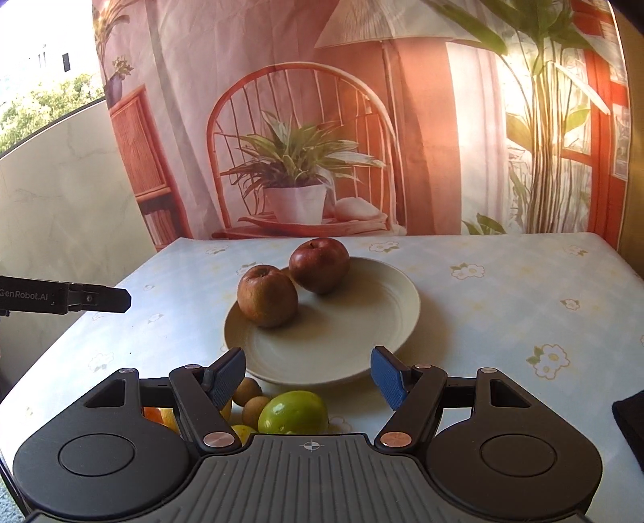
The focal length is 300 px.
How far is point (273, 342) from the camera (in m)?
0.29
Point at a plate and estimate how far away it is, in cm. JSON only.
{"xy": [327, 344], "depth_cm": 27.6}
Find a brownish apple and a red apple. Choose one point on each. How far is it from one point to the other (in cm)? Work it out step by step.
Brownish apple: pixel (267, 295), depth ≈ 29.2 cm
Red apple: pixel (318, 264), depth ≈ 31.3 cm
Offset across the image ≈ 6.0 cm
Depth offset = 31.3 - 29.2 = 2.1 cm
Straight-line distance = sqrt(offset across the image^2 + depth offset^2) = sqrt(6.0^2 + 2.1^2) = 6.4 cm
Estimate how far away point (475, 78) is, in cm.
35.4
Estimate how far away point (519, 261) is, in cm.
32.4
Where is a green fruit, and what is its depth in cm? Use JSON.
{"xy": [296, 411], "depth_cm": 17.4}
